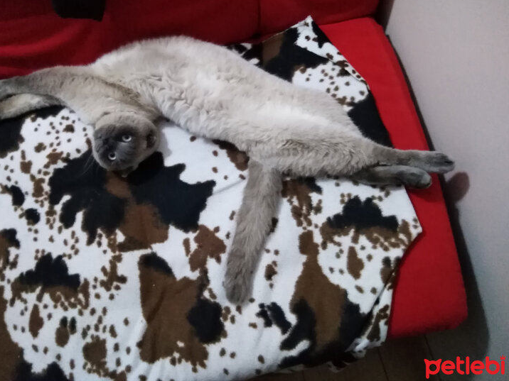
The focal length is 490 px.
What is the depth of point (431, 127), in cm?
102.4
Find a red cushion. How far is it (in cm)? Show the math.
Position in the image: (435, 245)
Endpoints: (367, 20), (443, 327)
Size in pixels = √((443 - 367)² + (327 - 20)²) = 316 px
Physical size ≈ 60.0 cm
Depth = focal length · physical size / size in pixels = 490 · 60.0 / 316 = 93.0 cm
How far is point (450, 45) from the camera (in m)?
0.930
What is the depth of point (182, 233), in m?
0.962
